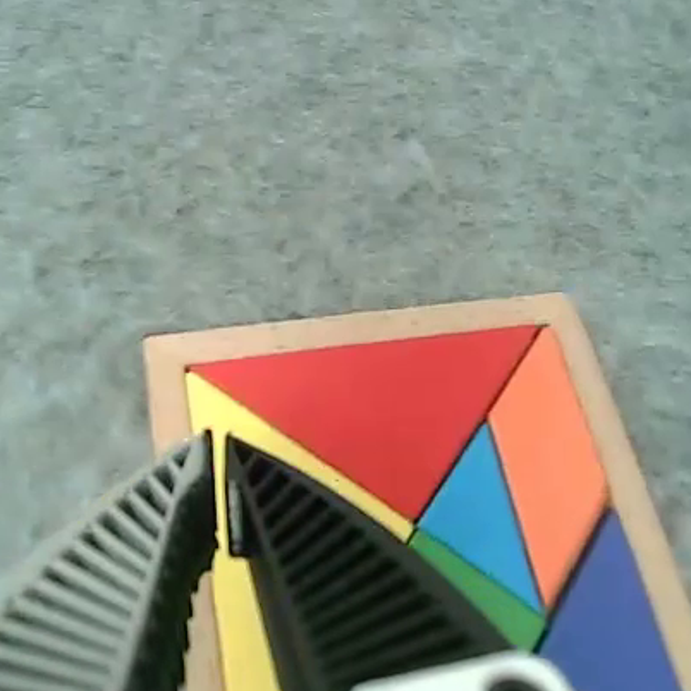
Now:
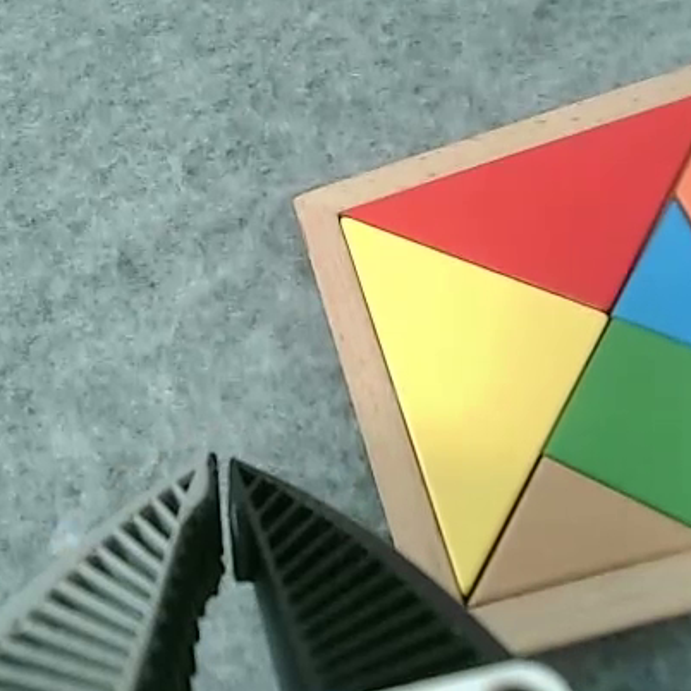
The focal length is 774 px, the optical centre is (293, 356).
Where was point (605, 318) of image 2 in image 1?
[412, 528]
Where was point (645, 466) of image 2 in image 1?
hidden
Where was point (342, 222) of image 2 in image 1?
[188, 376]
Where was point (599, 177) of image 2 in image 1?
[426, 385]
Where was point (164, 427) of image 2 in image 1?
out of view
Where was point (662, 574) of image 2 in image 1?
out of view
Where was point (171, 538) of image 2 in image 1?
on the gripper
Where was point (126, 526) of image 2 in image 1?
on the gripper
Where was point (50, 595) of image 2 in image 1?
on the gripper
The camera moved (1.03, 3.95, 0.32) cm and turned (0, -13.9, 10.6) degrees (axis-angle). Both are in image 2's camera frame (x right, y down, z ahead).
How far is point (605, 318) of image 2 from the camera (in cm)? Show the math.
Match in image 1: (412, 528)
Lens distortion: small
With the camera's turn undone = (412, 528) rotated by (0, 13.9, -10.6) degrees = (648, 496)
Parallax in y = 496 - 318 = 178 px
Pixels from centre = 496 - 356 = 140 px
Depth = (focal length · move down - pixels from centre · move ahead) / parallax = (774 · 3.95 - 140 · 0.32) / 178 = (3057.3 - 44.8) / 178 = 3012.5 / 178 = 16.9 cm
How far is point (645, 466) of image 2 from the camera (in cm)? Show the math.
Match in image 1: hidden, so can't triangulate
Estimated depth ≈ 15.7 cm
